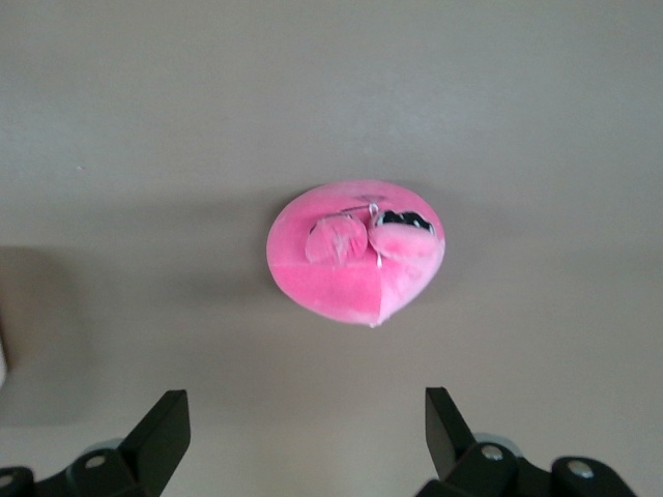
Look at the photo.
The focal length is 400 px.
How much further along its pointing direction must the tool tip go to reach the level of the toy seen at [355, 247]? Use a full sentence.
In the gripper's forward direction, the gap from the tips to the toy seen at [355, 247] measures 18.8 cm.
Q: lateral offset of the toy seen at [355, 247] from the end effector's fingertips. Use a full sentence.
To line the gripper up with the toy seen at [355, 247], it needs to move 3.1 cm right.
I'd like to know the vertical offset, gripper frame, from my fingers' line to the toy seen at [355, 247]. Use a full sentence.
The vertical component of the toy seen at [355, 247]'s offset from the gripper axis, in the wrist image, is 4.0 cm up.
